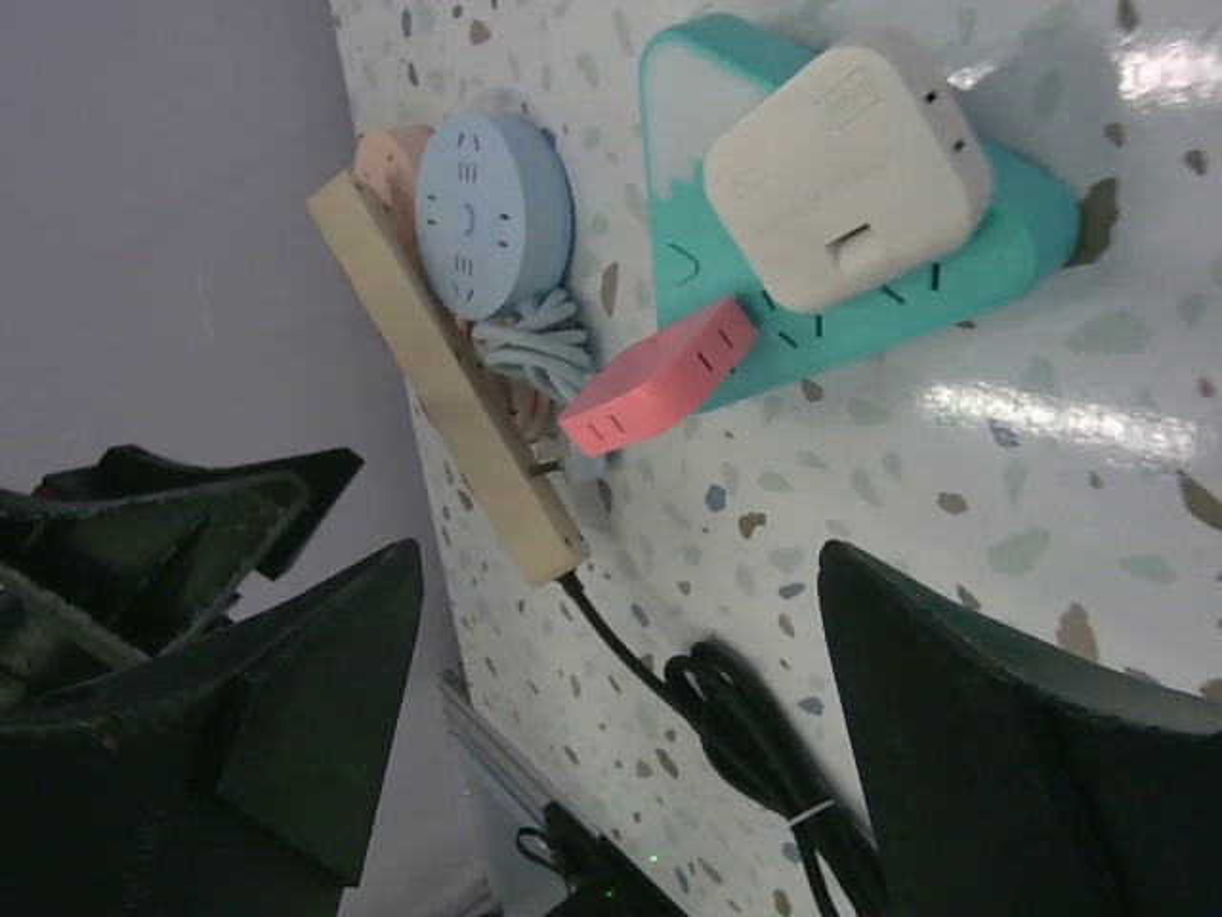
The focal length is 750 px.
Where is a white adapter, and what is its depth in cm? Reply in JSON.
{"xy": [854, 176], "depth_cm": 18.0}
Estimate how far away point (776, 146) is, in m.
0.19
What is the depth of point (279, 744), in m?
0.09
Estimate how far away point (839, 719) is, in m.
0.33
